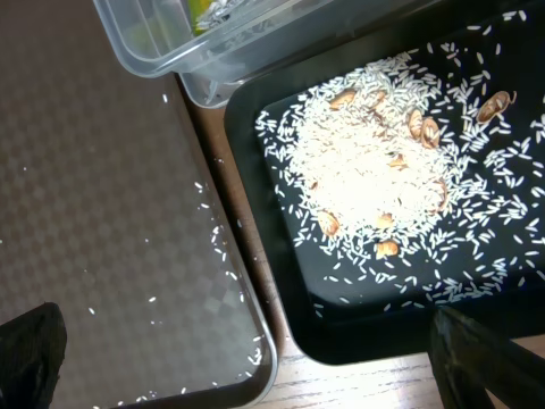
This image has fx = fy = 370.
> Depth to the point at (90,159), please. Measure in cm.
I'd estimate 29.9cm.
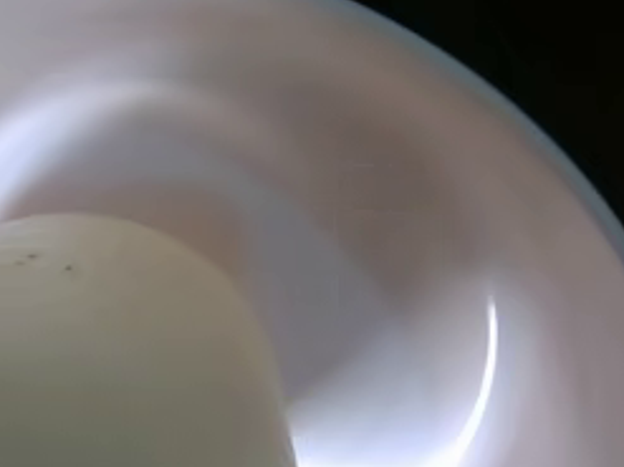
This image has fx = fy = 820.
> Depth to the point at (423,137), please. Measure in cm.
I'd estimate 11.8cm.
